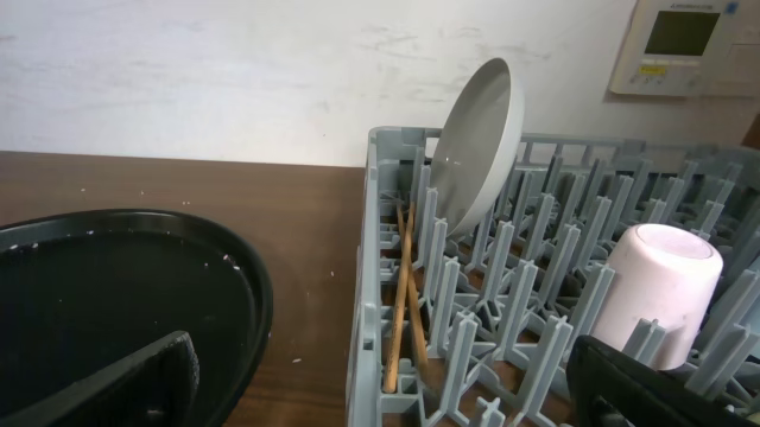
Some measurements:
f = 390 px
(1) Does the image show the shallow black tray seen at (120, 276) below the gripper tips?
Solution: no
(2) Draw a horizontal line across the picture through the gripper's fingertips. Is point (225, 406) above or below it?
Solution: below
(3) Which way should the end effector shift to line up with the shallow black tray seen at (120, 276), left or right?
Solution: left
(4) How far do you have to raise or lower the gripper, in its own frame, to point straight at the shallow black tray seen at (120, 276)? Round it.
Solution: 0.13 m down
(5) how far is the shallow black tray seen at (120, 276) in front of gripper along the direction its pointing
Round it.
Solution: 0.23 m
